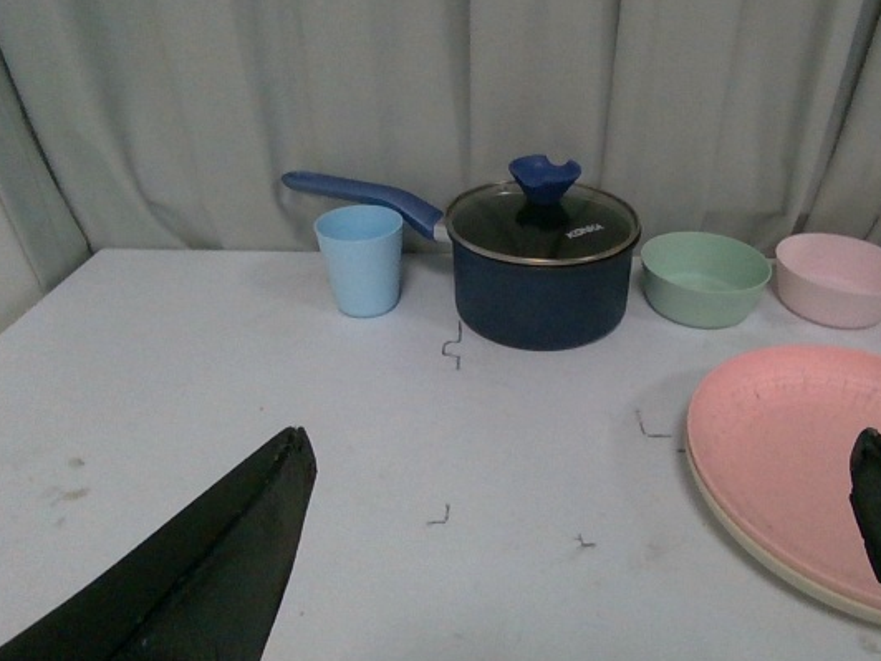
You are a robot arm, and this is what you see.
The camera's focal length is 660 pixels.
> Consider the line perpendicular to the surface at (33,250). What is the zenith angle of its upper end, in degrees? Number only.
89
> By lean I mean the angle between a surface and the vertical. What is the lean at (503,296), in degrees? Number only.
6
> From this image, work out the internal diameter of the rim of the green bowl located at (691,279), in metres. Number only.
0.108
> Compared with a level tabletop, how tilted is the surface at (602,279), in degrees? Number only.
84
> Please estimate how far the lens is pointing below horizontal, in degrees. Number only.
34
